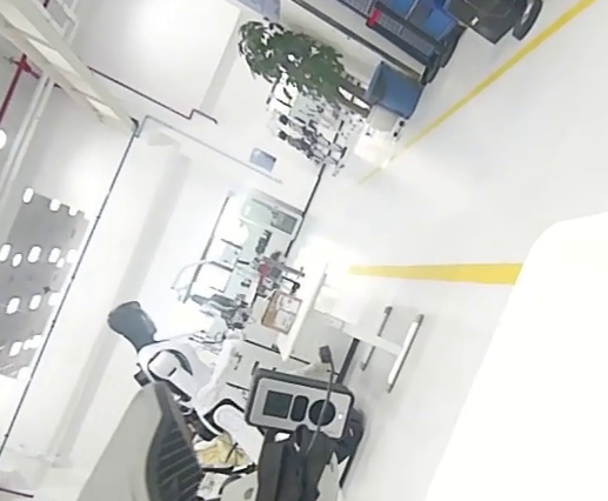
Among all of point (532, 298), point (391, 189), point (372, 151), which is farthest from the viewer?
point (372, 151)

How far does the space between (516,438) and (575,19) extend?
2860 mm

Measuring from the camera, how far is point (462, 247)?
2.821 m

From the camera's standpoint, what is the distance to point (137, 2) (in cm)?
765.7

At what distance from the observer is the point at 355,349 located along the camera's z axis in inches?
153.48

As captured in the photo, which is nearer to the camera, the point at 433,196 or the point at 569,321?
the point at 569,321

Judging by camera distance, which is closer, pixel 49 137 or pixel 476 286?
pixel 476 286

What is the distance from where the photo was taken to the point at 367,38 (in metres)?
5.375

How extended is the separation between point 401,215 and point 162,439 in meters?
4.337

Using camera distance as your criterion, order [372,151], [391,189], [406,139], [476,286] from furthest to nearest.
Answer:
[372,151] → [406,139] → [391,189] → [476,286]

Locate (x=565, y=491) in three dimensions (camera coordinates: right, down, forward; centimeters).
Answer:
(22.3, 20.6, 38.8)

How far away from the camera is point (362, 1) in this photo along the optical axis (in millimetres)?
5132

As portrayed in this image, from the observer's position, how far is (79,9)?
7.667 m

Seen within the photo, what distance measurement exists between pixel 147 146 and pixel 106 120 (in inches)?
22.31

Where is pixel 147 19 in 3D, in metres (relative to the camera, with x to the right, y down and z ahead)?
(-1.729, -2.684, 7.658)

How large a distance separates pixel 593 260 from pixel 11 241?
7.807m

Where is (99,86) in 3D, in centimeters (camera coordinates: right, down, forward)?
(-231.2, -186.0, 761.1)

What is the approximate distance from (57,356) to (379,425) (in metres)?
5.371

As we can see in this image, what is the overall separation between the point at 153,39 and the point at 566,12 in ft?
19.172

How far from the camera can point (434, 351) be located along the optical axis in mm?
2574

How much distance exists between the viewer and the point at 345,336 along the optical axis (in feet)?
13.339

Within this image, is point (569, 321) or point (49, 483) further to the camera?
point (49, 483)

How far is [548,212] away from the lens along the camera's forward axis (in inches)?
82.33
